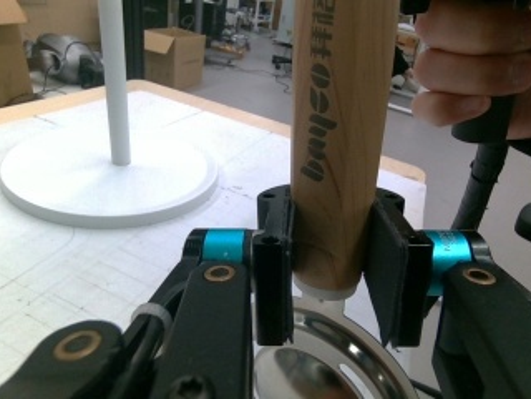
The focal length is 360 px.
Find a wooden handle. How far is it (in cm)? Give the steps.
Position in the image: (336, 140)
Edges: (292, 142), (380, 145)
Size in pixels = sqrt((380 - 292)**2 + (145 - 142)**2) = 88 px
Actual size ~ 2.1 cm
Depth = focal length * actual size / size in pixels = 360 * 2.1 / 88 = 8.6 cm
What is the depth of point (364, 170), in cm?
8.7
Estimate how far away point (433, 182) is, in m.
2.260
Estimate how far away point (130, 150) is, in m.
0.391
